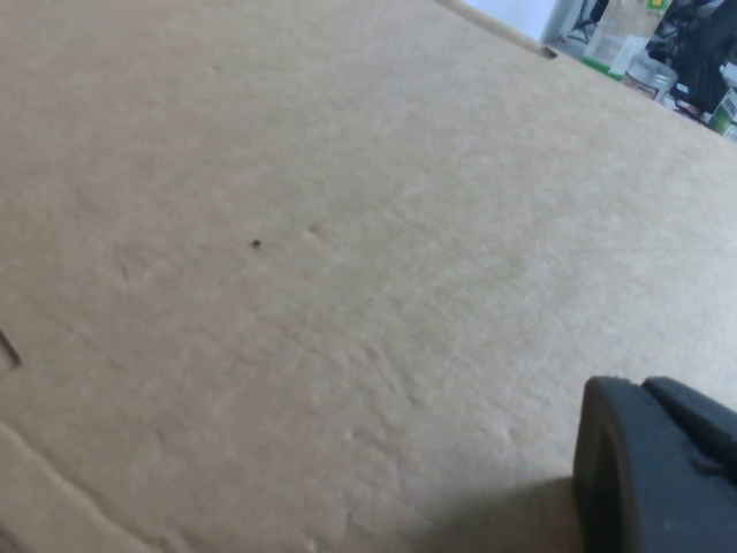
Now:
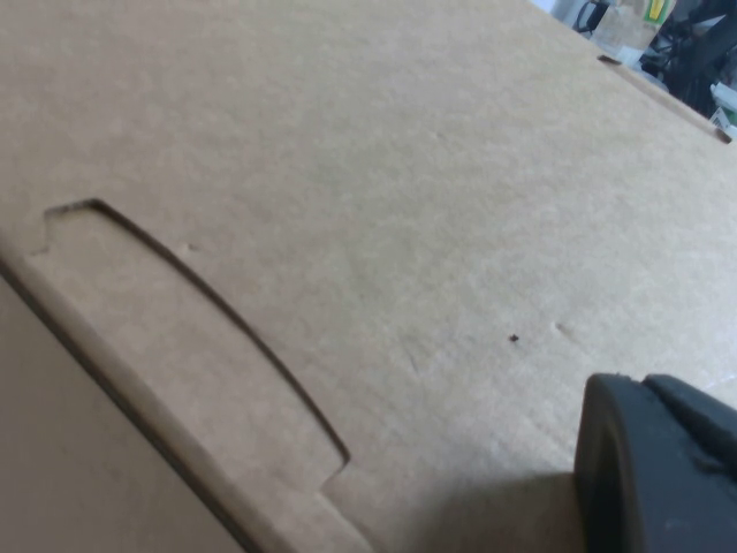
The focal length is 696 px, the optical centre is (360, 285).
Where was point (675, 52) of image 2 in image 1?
[681, 36]
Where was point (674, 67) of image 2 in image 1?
[681, 51]
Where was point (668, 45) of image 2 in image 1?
[674, 30]
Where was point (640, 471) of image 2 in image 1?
on the gripper
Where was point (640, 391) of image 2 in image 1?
on the gripper
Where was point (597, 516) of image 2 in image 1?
on the gripper
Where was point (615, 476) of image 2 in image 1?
on the gripper
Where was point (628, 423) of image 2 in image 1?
on the gripper
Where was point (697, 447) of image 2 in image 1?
on the gripper
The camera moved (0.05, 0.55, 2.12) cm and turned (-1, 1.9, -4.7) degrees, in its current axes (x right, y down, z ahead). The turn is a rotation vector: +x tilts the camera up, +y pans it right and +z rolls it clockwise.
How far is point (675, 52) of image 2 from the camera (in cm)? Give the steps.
In image 1: (681, 36)
Lens distortion: small
Corrected for the turn = (681, 36) rotated by (1, -1.9, 4.7) degrees = (675, 52)
Parallax in x = 675 − 675 = 0 px, too small to triangulate
Estimated depth ≈ 226.7 cm
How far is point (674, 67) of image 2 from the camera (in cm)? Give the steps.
In image 1: (681, 51)
Lens distortion: small
Corrected for the turn = (681, 51) rotated by (1, -1.9, 4.7) degrees = (673, 67)
Parallax in x = 673 − 674 = -1 px, too small to triangulate
Estimated depth ≈ 227.7 cm
